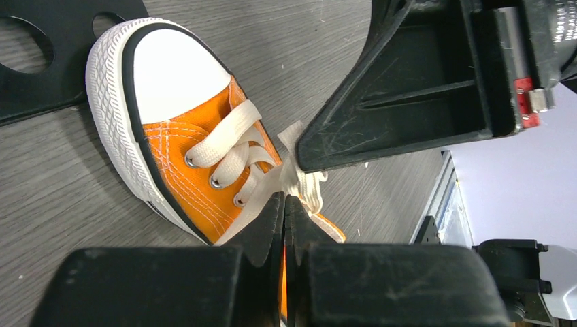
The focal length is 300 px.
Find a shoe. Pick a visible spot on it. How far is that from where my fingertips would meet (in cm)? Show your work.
Where the fingertips would meet: pixel (282, 200), depth ≈ 14.9 cm
Shoe: pixel (189, 146), depth ≈ 13.8 cm
Ahead = object depth - fingertip depth = 13.8 - 14.9 = -1.1 cm
Right of the fingertips ≈ -4.3 cm
Down from the fingertips ≈ -2.7 cm
Total distance = sqrt(ahead^2 + right^2 + down^2) = sqrt((-1.1)^2 + (-4.3)^2 + (-2.7)^2) = 5.2 cm
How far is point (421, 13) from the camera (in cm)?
12.6
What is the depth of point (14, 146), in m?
0.13
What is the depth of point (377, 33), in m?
0.13
